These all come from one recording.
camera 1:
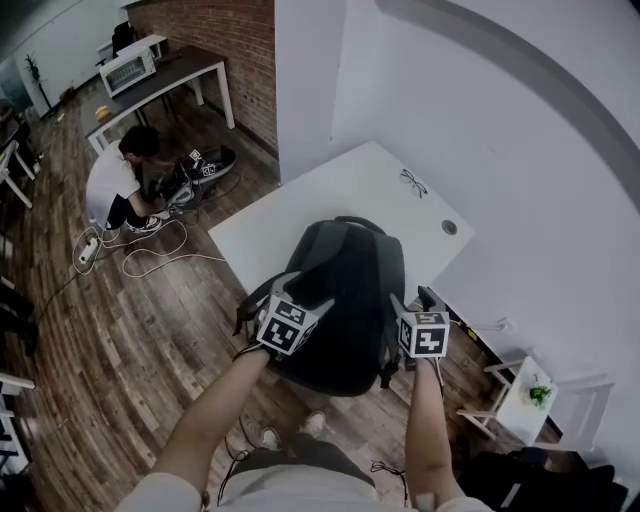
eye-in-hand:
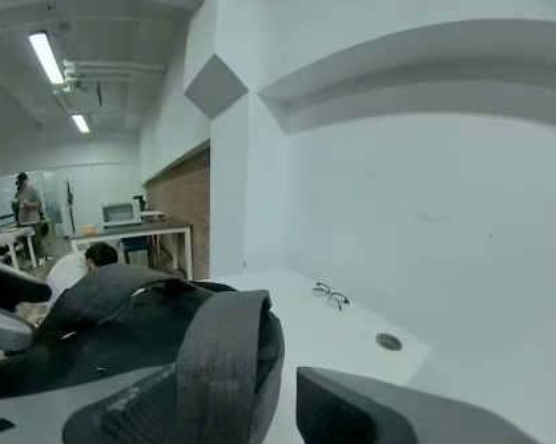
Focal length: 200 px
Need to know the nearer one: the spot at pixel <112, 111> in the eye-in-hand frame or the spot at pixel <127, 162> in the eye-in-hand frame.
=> spot at pixel <112, 111> in the eye-in-hand frame
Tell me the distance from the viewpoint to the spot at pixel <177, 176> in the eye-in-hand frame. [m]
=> 2.52
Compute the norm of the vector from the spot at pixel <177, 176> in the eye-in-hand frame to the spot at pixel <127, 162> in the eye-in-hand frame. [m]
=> 3.67
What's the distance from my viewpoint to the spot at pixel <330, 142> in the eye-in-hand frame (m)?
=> 0.76
